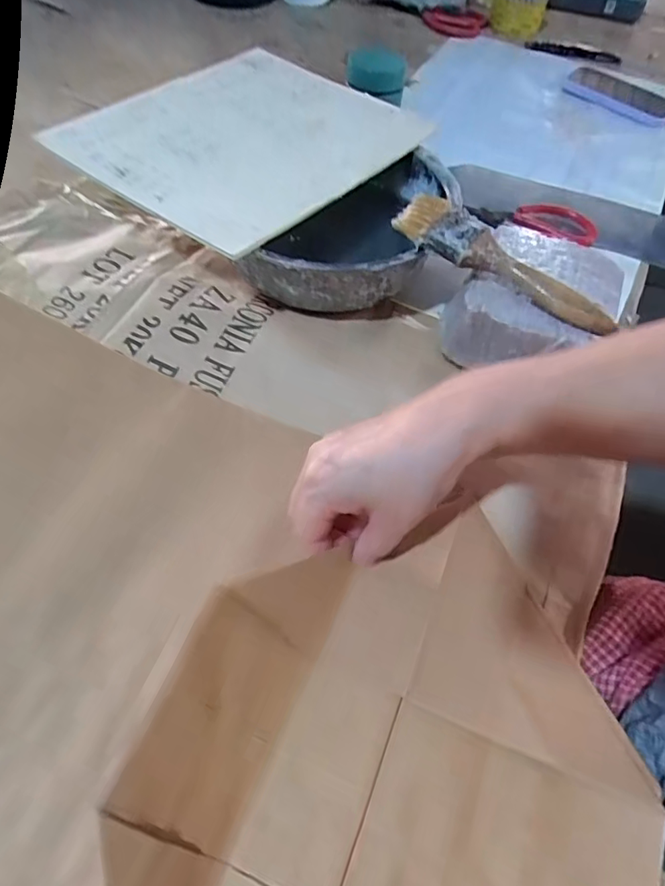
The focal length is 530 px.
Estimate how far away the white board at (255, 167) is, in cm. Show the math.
Opposite edges: (36, 139), (429, 124)
True span ≈ 36.5 cm
Span in pixels = √((429 − 36)² + (139 − 124)²) = 393 px
Depth = focal length × true span / span in pixels = 530 × 36.5 / 393 = 49.2 cm
